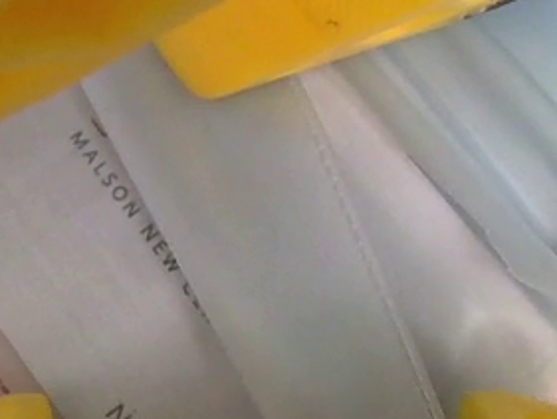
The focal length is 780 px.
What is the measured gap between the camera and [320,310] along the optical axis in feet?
0.341

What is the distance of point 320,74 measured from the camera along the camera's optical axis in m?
0.106

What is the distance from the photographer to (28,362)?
10.6cm

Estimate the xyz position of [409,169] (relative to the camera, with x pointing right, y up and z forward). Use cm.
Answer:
(1.8, 0.5, 10.6)

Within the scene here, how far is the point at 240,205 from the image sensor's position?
0.343 feet

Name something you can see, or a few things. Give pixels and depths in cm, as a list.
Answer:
- white printed slip (141, 416): 10.4 cm

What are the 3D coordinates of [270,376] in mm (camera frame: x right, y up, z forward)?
(-1, -21, 103)

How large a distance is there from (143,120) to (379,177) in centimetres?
3.3

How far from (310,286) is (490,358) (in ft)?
0.082

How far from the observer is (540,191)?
106mm

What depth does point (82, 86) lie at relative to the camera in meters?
0.107

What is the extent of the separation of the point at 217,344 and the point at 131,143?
0.095 feet

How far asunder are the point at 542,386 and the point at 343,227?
0.107 feet

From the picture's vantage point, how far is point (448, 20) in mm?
97

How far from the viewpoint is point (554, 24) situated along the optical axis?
10.6 centimetres
